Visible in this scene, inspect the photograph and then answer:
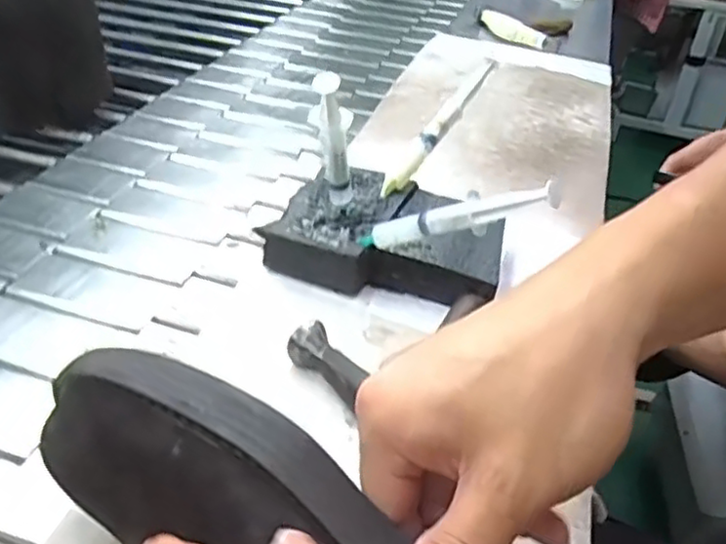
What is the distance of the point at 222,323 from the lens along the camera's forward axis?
1.725 ft

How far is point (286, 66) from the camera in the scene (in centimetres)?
99.7

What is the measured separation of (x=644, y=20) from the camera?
232.4 centimetres

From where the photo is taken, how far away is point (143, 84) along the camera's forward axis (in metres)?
0.920

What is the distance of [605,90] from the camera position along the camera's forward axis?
875mm

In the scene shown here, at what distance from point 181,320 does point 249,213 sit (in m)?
0.163

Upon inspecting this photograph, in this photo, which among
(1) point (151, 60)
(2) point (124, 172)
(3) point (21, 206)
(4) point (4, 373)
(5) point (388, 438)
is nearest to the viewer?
(5) point (388, 438)

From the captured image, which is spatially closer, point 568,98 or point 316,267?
point 316,267

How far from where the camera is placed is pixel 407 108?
759 millimetres

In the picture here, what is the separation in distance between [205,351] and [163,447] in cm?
24.7

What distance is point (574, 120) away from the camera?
76.6cm

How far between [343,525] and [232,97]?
745mm

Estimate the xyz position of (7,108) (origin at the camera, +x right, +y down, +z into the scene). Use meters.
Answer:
(-0.393, -0.181, 0.758)

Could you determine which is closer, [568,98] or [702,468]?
[568,98]

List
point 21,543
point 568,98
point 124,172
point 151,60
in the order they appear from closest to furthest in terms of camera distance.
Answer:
point 21,543 < point 124,172 < point 568,98 < point 151,60

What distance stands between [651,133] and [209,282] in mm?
2310

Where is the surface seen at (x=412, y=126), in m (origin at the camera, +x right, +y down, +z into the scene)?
(0.051, -0.150, 0.706)

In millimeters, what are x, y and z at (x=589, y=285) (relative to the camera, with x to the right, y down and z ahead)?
(74, 4, 224)

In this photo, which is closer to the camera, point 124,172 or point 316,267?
point 316,267

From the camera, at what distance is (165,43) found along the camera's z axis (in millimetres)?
1061

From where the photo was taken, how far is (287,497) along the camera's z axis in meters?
0.246

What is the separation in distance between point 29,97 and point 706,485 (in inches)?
42.59

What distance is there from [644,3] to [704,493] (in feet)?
5.797
